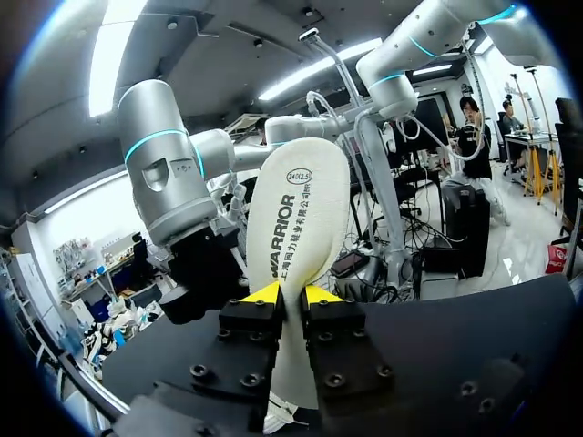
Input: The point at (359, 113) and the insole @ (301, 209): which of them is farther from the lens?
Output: The point at (359, 113)
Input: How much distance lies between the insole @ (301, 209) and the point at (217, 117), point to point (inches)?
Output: 226.1 inches
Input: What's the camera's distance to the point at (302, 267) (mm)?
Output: 120 millimetres
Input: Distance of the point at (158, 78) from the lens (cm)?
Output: 188.9 centimetres
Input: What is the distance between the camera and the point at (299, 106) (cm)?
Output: 500.7 centimetres
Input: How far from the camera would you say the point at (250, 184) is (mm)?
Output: 3230 millimetres
